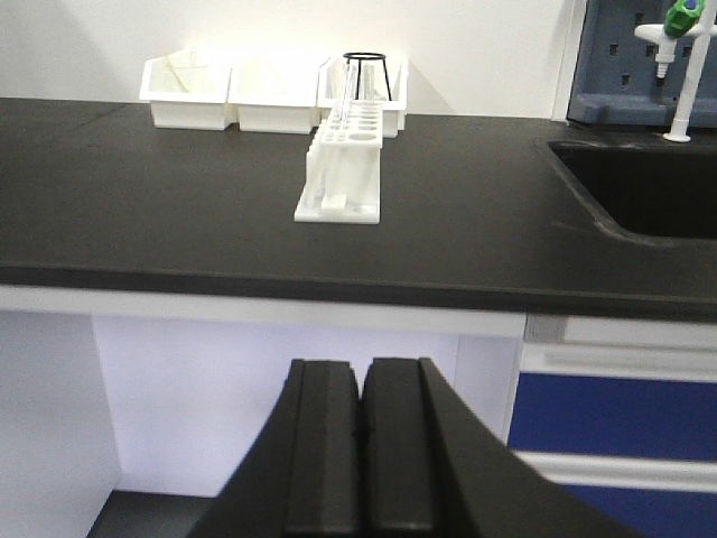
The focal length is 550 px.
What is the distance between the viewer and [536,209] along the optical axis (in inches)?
27.37

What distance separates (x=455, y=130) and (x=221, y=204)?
1.777ft

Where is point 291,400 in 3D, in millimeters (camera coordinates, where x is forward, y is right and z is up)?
(105, -13, -29)

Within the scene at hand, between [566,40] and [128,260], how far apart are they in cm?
94.0

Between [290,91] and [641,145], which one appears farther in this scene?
[290,91]

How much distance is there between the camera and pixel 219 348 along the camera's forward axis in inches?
39.80

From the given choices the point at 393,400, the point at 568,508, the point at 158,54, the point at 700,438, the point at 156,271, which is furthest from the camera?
the point at 158,54

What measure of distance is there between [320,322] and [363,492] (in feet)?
1.512

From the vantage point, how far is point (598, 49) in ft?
3.533

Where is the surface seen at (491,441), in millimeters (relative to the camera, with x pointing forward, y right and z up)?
(91, 22, -31)

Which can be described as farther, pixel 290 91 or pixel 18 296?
pixel 290 91

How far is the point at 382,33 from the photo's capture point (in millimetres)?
1116

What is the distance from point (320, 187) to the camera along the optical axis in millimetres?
657

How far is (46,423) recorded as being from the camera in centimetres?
87.5

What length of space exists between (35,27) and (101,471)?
91.3cm

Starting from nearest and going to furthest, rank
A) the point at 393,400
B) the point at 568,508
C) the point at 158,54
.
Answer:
the point at 568,508
the point at 393,400
the point at 158,54

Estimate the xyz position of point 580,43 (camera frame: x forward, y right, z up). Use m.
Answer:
(1.088, 0.435, 0.404)

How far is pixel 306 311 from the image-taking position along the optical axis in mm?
535

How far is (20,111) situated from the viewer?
110.2cm

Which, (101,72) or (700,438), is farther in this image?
(101,72)

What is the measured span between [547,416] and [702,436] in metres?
0.165

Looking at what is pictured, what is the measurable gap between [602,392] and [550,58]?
0.772 metres

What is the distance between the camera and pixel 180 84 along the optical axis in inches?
41.02
